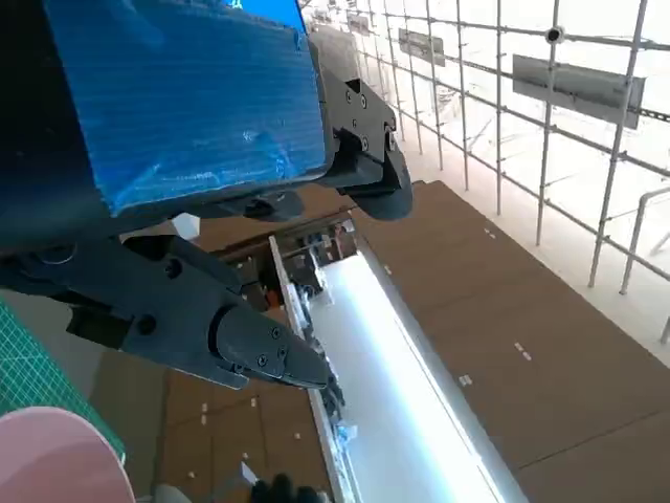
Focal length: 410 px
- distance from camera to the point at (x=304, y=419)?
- 2.03 m.
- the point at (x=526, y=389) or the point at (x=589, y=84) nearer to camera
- The point at (x=526, y=389).
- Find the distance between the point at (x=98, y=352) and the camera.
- 1.89 m.
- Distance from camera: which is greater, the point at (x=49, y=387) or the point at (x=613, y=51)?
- The point at (x=613, y=51).
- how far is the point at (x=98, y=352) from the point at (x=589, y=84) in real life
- 3.12 m.
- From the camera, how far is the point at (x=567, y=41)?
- 2.61 m.
